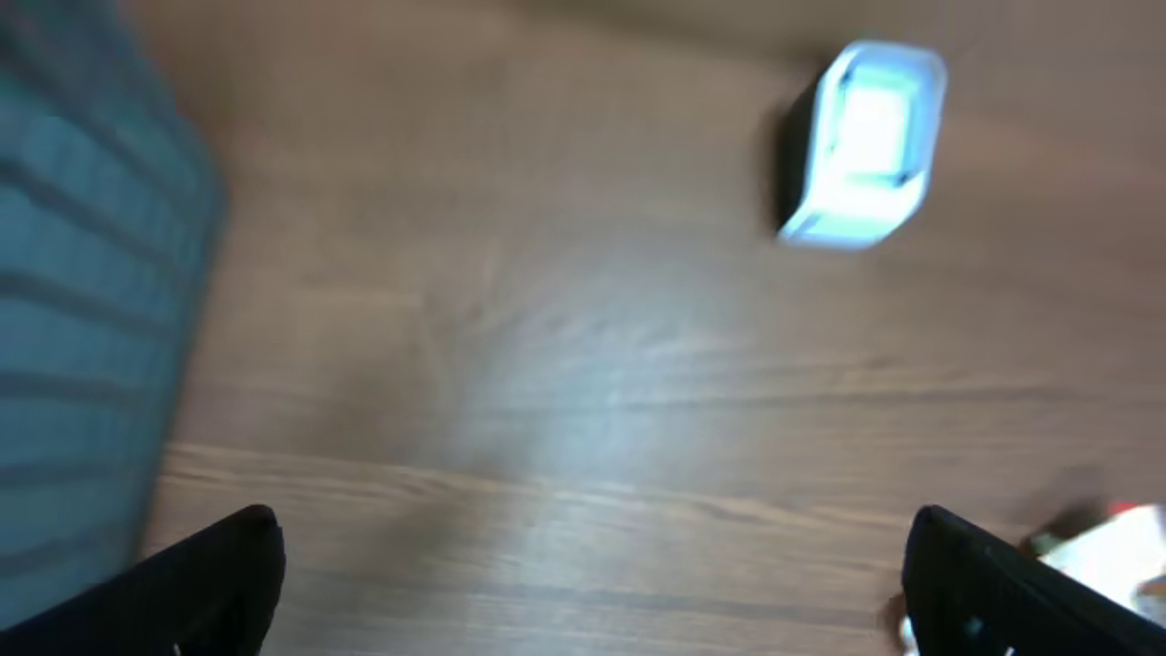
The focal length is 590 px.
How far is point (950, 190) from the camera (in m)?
0.53
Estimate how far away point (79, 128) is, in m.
0.24
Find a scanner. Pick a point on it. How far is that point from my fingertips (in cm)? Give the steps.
Where the fingertips would meet: at (579, 539), depth ~ 9.5 cm
Scanner: at (871, 124), depth ~ 43.4 cm
Forward = object depth - fingertip depth = 43.4 - 9.5 = 33.9 cm
Right of the fingertips ~ 21.2 cm
Down from the fingertips ~ -18.5 cm
Distance = sqrt(forward**2 + right**2 + down**2) = sqrt(33.9**2 + 21.2**2 + (-18.5)**2) = 44.1 cm
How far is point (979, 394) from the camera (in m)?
0.50
